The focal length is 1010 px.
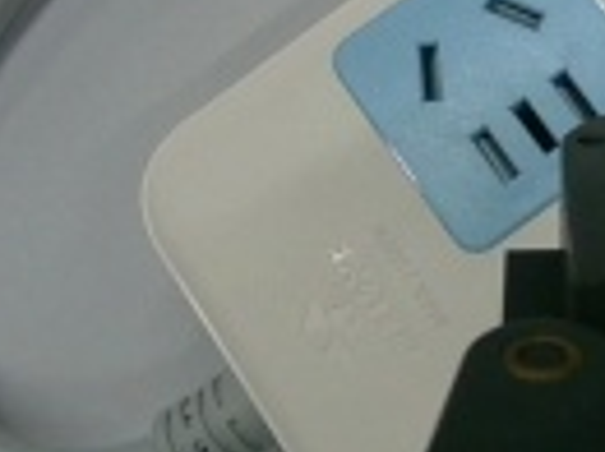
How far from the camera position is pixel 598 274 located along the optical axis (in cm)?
7.5

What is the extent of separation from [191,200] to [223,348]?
20 millimetres

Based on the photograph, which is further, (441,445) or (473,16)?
(473,16)

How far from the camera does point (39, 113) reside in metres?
0.18

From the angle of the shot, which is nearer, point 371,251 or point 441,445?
point 441,445

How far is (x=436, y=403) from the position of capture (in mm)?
129

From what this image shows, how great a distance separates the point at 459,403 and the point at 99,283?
11.7 cm

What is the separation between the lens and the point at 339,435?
0.13 meters

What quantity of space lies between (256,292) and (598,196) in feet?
0.20

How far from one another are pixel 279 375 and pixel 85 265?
0.177 feet

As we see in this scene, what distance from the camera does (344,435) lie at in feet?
0.43

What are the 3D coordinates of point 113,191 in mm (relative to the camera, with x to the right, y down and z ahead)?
(-29, -6, 177)

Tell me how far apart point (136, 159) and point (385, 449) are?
71mm

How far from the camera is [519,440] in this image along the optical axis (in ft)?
0.21

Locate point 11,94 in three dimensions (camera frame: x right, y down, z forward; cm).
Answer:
(-4.7, -2.3, 18.5)

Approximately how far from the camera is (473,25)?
0.13m

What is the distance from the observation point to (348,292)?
133 millimetres

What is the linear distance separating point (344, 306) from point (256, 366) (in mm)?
14

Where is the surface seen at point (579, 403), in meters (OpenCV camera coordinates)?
(0.018, 0.012, 0.065)

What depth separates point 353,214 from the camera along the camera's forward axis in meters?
0.13

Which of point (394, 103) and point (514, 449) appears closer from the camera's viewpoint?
point (514, 449)
